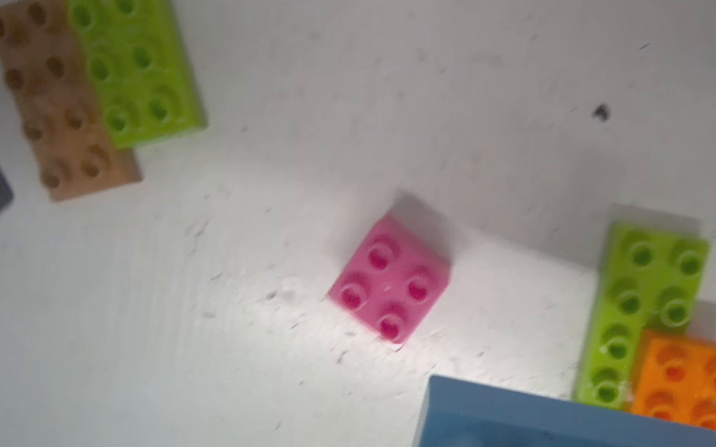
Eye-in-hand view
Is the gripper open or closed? Can't tell; the gripper isn't clearly visible
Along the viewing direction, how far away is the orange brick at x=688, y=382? 15.2 cm.
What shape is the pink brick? The pink brick is square with four round studs on top.
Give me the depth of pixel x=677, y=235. 15.3 cm.
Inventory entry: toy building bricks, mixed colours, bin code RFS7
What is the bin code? RFS7
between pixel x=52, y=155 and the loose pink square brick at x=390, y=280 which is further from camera Pixel x=52, y=155.
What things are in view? Toy bricks and a blue object on a white surface
